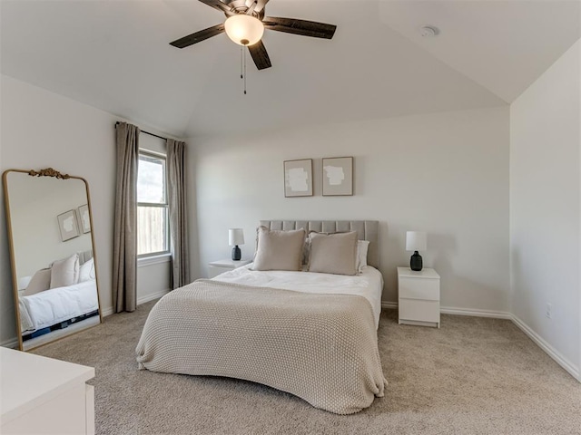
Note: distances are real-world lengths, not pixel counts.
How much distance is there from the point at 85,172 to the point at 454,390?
4.26m

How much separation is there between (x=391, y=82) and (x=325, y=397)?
3.35 m

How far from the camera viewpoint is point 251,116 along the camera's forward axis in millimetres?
4277

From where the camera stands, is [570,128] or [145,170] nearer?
[570,128]

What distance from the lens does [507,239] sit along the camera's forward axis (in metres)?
3.43

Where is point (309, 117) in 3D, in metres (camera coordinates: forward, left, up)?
(4.09, -0.26, 1.43)

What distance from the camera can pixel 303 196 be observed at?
4238 mm

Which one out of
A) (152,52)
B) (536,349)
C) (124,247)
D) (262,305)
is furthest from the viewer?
(124,247)

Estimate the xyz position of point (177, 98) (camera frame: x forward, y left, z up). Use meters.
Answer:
(3.97, 1.56, 1.65)

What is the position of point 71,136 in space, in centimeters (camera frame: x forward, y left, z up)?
(328, 250, 92)

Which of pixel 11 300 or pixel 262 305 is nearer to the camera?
pixel 262 305

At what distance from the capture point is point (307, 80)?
3.59 m

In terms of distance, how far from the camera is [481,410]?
1.84m

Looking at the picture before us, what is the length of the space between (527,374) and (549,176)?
1.71 metres

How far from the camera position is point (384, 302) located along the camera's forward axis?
386 cm

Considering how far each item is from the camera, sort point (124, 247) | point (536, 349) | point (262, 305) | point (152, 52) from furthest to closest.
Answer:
point (124, 247)
point (152, 52)
point (536, 349)
point (262, 305)

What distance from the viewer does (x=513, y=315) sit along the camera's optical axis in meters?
3.36

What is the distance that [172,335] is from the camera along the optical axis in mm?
2258

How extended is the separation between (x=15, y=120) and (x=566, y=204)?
16.4 ft

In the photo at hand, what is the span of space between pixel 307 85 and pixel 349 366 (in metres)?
3.21

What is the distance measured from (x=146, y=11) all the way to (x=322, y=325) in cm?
322

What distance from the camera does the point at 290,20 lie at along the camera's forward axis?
198 centimetres
